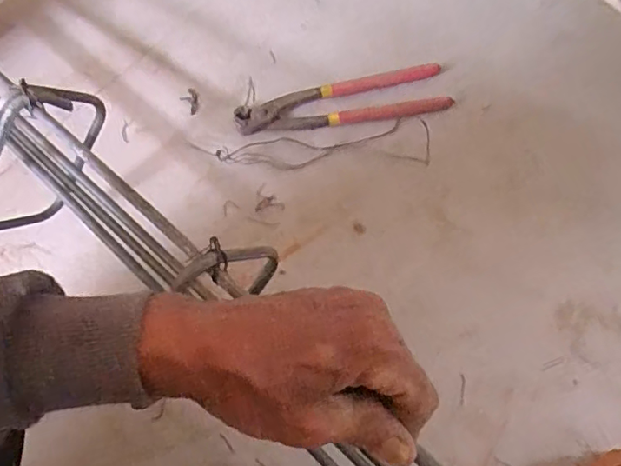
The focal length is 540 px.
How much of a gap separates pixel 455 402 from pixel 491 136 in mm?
271

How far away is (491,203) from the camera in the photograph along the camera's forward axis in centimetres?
53.7

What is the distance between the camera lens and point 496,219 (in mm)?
531

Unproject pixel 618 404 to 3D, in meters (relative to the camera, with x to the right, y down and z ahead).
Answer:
(0.269, 0.150, 0.469)

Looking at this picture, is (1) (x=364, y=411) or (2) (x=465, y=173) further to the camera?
(2) (x=465, y=173)

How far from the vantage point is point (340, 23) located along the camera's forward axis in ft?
2.007

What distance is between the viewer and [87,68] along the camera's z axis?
0.585m

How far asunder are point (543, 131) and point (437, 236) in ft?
0.559

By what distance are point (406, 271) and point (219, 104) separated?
0.257 metres

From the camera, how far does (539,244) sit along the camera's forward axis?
0.524 m

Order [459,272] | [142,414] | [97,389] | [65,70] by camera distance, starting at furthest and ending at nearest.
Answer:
[65,70] > [459,272] > [142,414] > [97,389]

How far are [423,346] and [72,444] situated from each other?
0.310 metres

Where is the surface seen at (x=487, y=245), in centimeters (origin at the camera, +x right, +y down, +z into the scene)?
(17.2, 1.2, 52.4)

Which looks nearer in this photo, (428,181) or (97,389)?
(97,389)

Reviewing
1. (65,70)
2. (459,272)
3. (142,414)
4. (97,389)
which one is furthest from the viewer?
(65,70)

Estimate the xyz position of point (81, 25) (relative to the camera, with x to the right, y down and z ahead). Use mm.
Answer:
(-261, -236, 613)

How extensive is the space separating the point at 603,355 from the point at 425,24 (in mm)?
395

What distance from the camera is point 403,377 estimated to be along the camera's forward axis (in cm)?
24.3

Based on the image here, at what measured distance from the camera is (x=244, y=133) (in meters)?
0.546

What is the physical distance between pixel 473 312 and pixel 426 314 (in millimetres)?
44

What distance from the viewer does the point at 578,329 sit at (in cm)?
49.3

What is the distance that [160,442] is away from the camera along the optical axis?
45.2 cm
